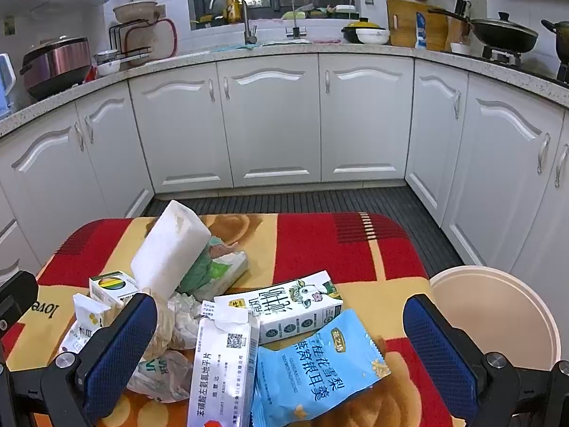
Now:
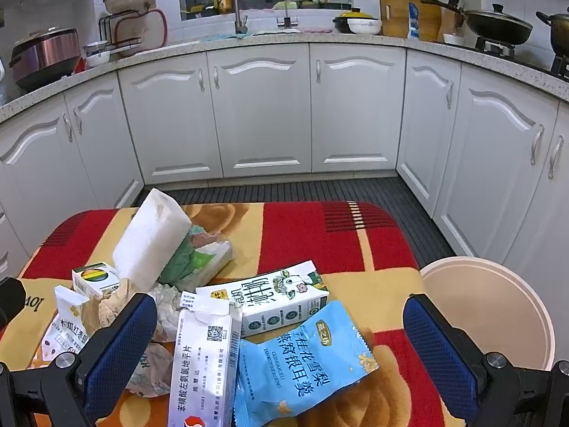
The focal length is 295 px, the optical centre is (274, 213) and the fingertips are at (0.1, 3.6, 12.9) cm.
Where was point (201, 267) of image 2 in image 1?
[217, 277]
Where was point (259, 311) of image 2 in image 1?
[276, 319]
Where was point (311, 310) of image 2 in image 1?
[326, 318]
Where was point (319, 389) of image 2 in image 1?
[335, 393]
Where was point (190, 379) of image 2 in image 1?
[210, 385]
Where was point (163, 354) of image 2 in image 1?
[182, 361]
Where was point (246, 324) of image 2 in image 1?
[263, 332]
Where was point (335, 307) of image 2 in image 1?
[348, 315]
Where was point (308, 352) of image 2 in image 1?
[323, 358]
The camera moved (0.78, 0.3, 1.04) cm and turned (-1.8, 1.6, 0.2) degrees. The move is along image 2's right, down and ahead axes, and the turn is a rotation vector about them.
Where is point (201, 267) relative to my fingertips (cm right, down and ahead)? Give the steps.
Match in image 1: (217, 277)
Lens distortion: small
Corrected for the turn = (217, 277) rotated by (1.8, -1.6, -0.2) degrees = (209, 268)
Parallax in x = 209 - 201 = 8 px, too small to triangulate
Depth by eye: about 31.1 cm
Right of the camera: about -8.0 cm
Down from the camera: about 5.8 cm
Offset = (right, down, depth) - fingertips = (-8.0, 5.8, 31.1) - (0.1, 3.6, 12.9) = (-8.1, 2.2, 18.2) cm
Would the fingertips close on that exact spot? no
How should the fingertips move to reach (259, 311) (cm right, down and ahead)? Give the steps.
Match in image 1: (276, 319)
Lens distortion: small
Corrected for the turn = (276, 319) rotated by (1.8, -1.6, -0.2) degrees = (268, 309)
Parallax in x = 268 - 259 = 9 px, too small to triangulate
Depth by eye: about 24.3 cm
Right of the camera: about -1.3 cm
Down from the camera: about 8.4 cm
Offset = (right, down, depth) - fingertips = (-1.3, 8.4, 24.3) - (0.1, 3.6, 12.9) = (-1.4, 4.8, 11.4) cm
Would the fingertips close on that exact spot? no
